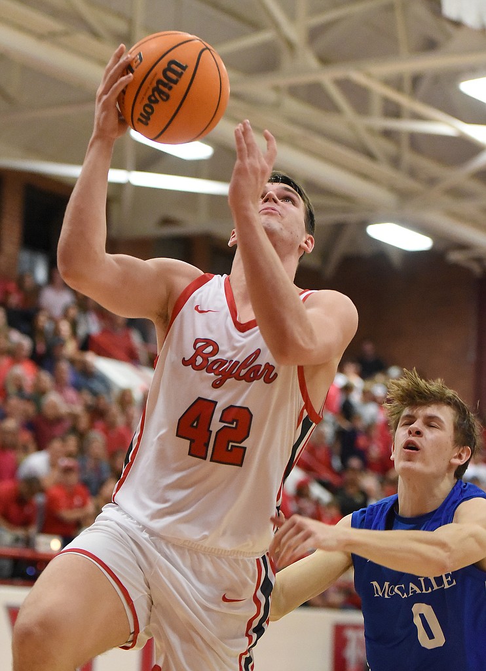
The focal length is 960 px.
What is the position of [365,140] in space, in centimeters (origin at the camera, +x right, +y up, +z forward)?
(187, 299, 1476)

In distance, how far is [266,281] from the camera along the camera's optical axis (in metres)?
2.75

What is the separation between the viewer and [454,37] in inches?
487

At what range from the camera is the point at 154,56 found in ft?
10.7

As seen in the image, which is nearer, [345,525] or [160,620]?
[160,620]

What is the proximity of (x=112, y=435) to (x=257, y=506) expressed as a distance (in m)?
7.59

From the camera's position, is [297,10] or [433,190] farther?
[433,190]

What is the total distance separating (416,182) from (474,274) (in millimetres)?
6337

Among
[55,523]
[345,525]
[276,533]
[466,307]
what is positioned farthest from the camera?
[466,307]

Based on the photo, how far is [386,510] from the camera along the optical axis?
13.0ft

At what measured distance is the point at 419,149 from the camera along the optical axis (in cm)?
1714

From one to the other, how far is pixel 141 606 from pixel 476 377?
19359 millimetres

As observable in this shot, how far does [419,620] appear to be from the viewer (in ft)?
12.2

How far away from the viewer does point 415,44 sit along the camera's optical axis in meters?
14.2

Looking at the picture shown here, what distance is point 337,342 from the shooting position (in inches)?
118

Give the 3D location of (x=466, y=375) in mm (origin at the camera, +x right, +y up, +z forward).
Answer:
(5012, -903, 21578)

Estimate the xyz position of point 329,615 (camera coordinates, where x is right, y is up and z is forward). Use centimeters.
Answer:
(72, -235, 809)

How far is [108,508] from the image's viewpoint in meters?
3.25

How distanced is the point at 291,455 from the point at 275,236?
762 mm

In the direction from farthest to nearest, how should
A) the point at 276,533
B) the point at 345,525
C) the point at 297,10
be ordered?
the point at 297,10 → the point at 345,525 → the point at 276,533

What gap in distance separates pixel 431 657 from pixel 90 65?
29.8 feet

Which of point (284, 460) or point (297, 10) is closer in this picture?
point (284, 460)

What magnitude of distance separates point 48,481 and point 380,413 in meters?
9.25
